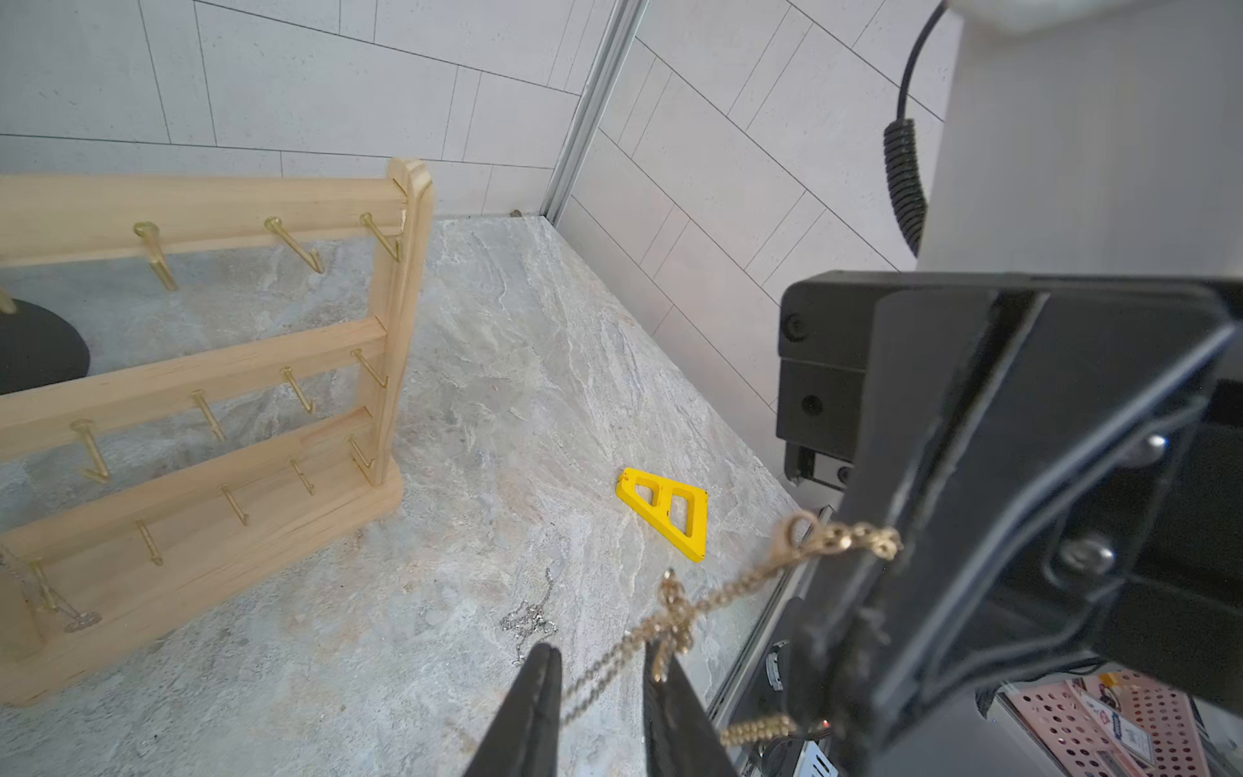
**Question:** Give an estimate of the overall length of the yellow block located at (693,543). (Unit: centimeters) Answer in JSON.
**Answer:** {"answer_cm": 11.3}

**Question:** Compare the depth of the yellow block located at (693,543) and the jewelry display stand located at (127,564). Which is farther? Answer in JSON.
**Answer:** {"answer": "yellow block"}

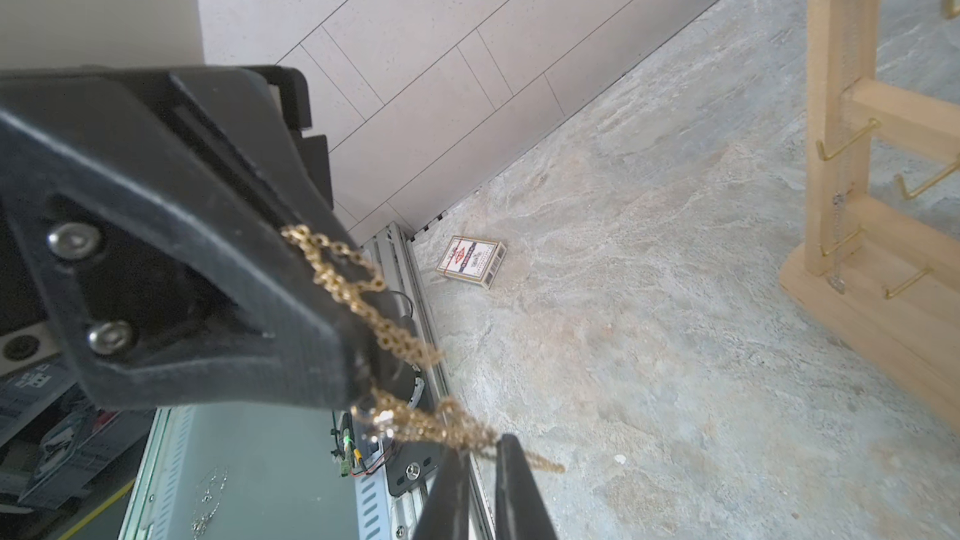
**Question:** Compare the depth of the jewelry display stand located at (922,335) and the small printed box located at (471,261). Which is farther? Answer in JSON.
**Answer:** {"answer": "small printed box"}

